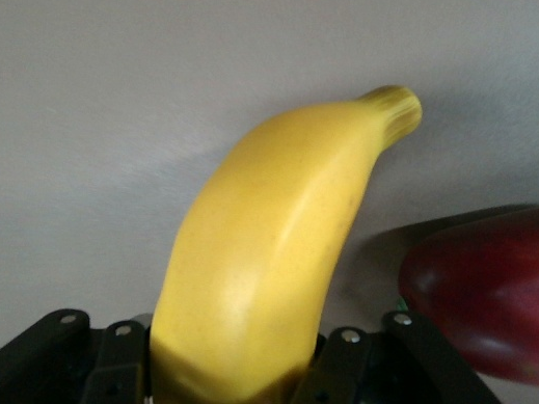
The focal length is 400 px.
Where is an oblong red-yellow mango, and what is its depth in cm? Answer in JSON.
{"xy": [504, 289], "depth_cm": 14.4}
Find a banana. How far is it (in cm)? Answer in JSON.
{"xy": [274, 237], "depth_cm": 9.9}
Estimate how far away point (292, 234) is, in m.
0.10
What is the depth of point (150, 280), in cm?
21.5
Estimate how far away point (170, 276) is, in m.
0.11
